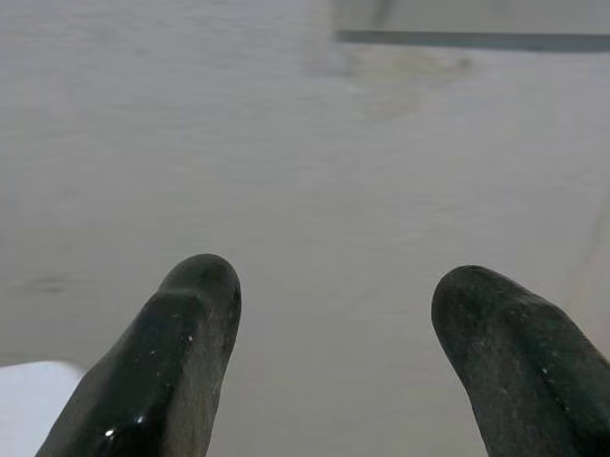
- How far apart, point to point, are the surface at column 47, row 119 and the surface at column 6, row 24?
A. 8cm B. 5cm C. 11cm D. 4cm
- B
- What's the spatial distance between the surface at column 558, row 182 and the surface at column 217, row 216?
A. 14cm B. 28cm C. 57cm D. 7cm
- B
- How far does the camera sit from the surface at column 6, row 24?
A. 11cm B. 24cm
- B
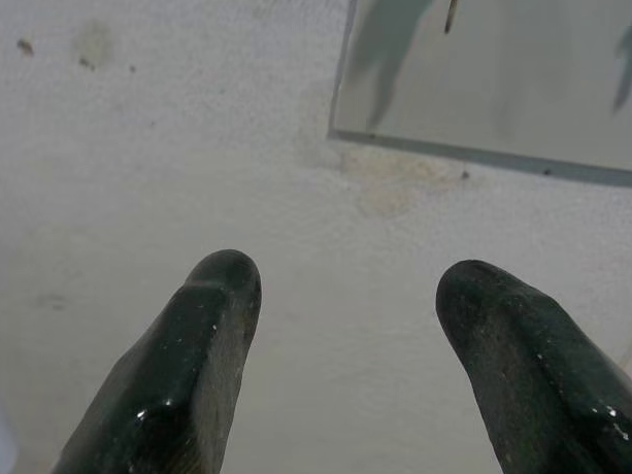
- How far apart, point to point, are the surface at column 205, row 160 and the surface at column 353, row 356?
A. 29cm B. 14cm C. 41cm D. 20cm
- D
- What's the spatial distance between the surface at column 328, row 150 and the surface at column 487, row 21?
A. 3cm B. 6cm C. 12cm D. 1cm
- C
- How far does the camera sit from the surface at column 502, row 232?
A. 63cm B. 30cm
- B
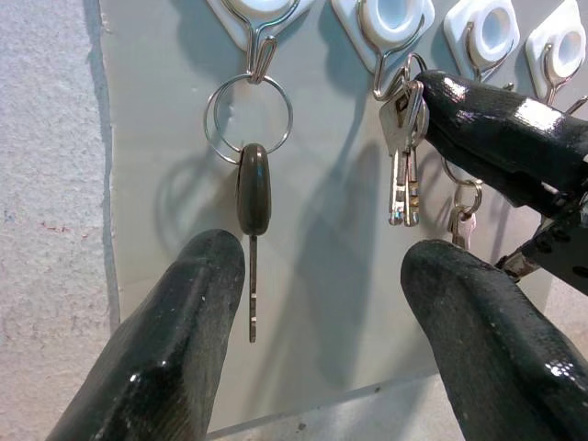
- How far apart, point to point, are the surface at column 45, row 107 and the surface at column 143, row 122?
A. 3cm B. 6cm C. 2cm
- A
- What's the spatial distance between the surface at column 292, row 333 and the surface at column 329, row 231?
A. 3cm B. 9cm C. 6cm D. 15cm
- C
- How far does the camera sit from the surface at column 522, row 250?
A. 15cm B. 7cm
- A
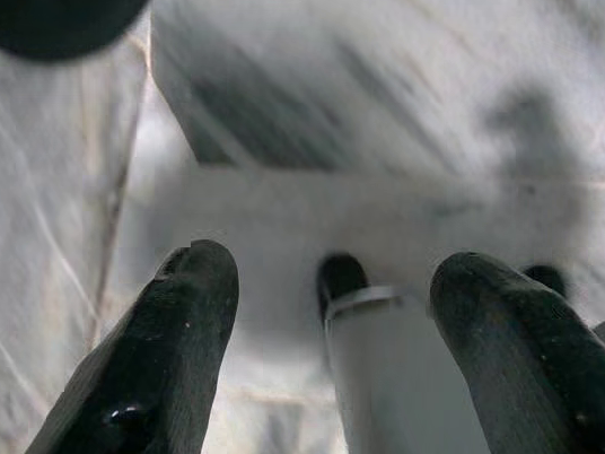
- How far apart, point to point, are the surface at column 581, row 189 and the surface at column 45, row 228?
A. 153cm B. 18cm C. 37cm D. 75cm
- D
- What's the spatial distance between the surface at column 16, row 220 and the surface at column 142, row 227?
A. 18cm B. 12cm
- A
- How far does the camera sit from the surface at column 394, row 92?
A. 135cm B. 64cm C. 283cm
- B
